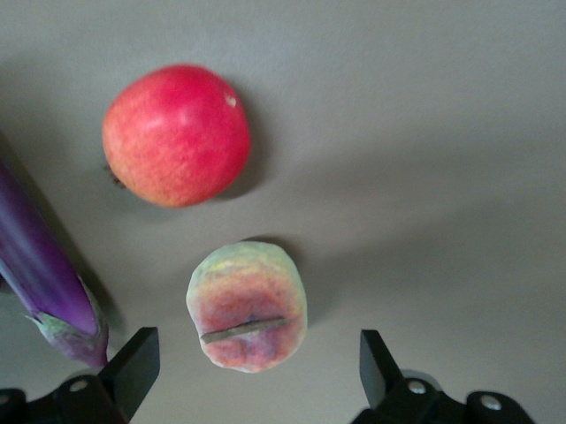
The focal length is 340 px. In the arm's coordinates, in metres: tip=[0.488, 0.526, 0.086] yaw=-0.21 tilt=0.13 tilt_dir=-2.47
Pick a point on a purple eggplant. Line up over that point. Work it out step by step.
Purple eggplant: at (36, 268)
Where the gripper would land: (268, 312)
Error right in the picture ≈ -0.154 m
Error up in the picture ≈ 0.013 m
Picture right, in the arm's axes = (cos(yaw), sin(yaw)) = (cos(-0.21), sin(-0.21)) = (0.978, -0.208)
Picture up, in the arm's axes = (-sin(yaw), cos(yaw)) = (0.208, 0.978)
Move = error right × picture right + error up × picture up = -0.154 × (0.978, -0.208) + 0.013 × (0.208, 0.978) = (-0.148, 0.045) m
New position = tip + move = (0.488, 0.526) + (-0.148, 0.045) = (0.340, 0.571) m
Distance to move = √((-0.148)² + 0.045²) = 0.155 m
Lined up already (within 0.02 m)? 0.155 ≥ 0.02, so no
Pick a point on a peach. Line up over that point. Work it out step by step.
Peach: at (246, 299)
Where the gripper would land: (268, 312)
Error right in the picture ≈ -0.012 m
Error up in the picture ≈ 0.009 m
Picture right, in the arm's axes = (cos(yaw), sin(yaw)) = (cos(-0.21), sin(-0.21)) = (0.978, -0.208)
Picture up, in the arm's axes = (-sin(yaw), cos(yaw)) = (0.208, 0.978)
Move = error right × picture right + error up × picture up = -0.012 × (0.978, -0.208) + 0.009 × (0.208, 0.978) = (-0.010, 0.011) m
New position = tip + move = (0.488, 0.526) + (-0.010, 0.011) = (0.478, 0.537) m
Distance to move = √((-0.010)² + 0.011²) = 0.015 m
Lined up already (within 0.02 m)? 0.015 < 0.02, so yes
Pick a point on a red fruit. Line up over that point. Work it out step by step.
Red fruit: at (175, 134)
Where the gripper would land: (268, 312)
Error right in the picture ≈ -0.040 m
Error up in the picture ≈ 0.096 m
Picture right, in the arm's axes = (cos(yaw), sin(yaw)) = (cos(-0.21), sin(-0.21)) = (0.978, -0.208)
Picture up, in the arm's axes = (-sin(yaw), cos(yaw)) = (0.208, 0.978)
Move = error right × picture right + error up × picture up = -0.040 × (0.978, -0.208) + 0.096 × (0.208, 0.978) = (-0.019, 0.102) m
New position = tip + move = (0.488, 0.526) + (-0.019, 0.102) = (0.469, 0.628) m
Distance to move = √((-0.019)² + 0.102²) = 0.104 m
Lined up already (within 0.02 m)? 0.104 ≥ 0.02, so no
